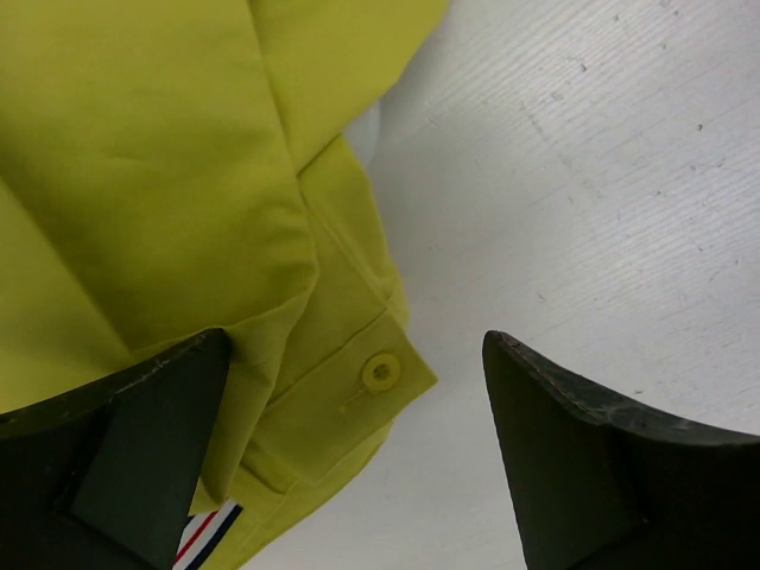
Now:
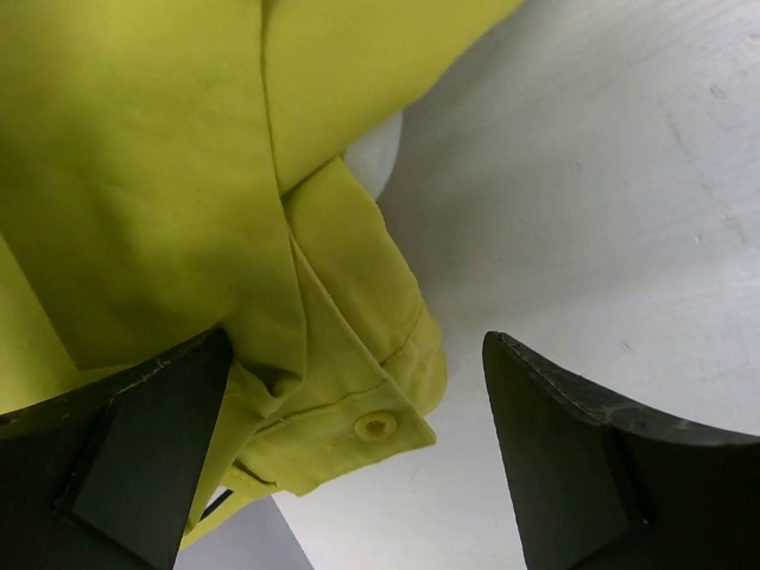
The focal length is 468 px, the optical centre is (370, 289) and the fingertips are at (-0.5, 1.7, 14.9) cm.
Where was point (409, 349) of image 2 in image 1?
[394, 301]
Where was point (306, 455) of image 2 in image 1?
[321, 425]
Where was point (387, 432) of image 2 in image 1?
[392, 380]
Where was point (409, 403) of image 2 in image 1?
[407, 339]
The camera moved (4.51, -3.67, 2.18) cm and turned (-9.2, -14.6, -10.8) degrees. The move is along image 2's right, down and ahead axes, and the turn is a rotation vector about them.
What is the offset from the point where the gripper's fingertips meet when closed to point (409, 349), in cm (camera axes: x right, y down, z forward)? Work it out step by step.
Same point in image 1: (394, 301)
Lens distortion: small
With the camera's turn undone = (394, 301) rotated by (9.2, 14.6, 10.8) degrees = (523, 241)
Disparity in x = 523 - 409 = 114 px
Pixels from centre = 523 - 370 = 153 px
Depth = (focal length × move right - pixels from centre × move ahead) / disparity = (468 × 4.51 - 153 × 2.18) / 114 = (2110.68 - 333.54) / 114 = 1777.14 / 114 = 15.6 cm
Right of the camera = (x - centre x) × depth / focal length = (409 - 370) × 15.6 / 468 = 1.3 cm
Down from the camera = (y - centre y) × depth / focal length = (349 - 289) × 15.6 / 468 = 2.0 cm
From the fingertips = (right, down, depth) - fingertips = (1.3, 2.0, 15.6) - (-0.5, 1.7, 14.9) = (1.8, 0.3, 0.7) cm
Would closing now pinch that exact spot? yes
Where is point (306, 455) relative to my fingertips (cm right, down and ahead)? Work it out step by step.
Same point in image 1: (321, 425)
Lens distortion: small
With the camera's turn undone = (321, 425) rotated by (9.2, 14.6, 10.8) degrees = (423, 347)
Disparity in x = 423 - 306 = 117 px
Pixels from centre = 423 - 370 = 53 px
Depth = (focal length × move right - pixels from centre × move ahead) / disparity = (468 × 4.51 - 53 × 2.18) / 117 = (2110.68 - 115.54) / 117 = 1995.14 / 117 = 17.1 cm
Right of the camera = (x - centre x) × depth / focal length = (306 - 370) × 17.1 / 468 = -2.3 cm
Down from the camera = (y - centre y) × depth / focal length = (455 - 289) × 17.1 / 468 = 6.1 cm
From the fingertips = (right, down, depth) - fingertips = (-2.3, 6.1, 17.1) - (-0.5, 1.7, 14.9) = (-1.8, 4.4, 2.2) cm
Would closing now pinch that exact spot? no
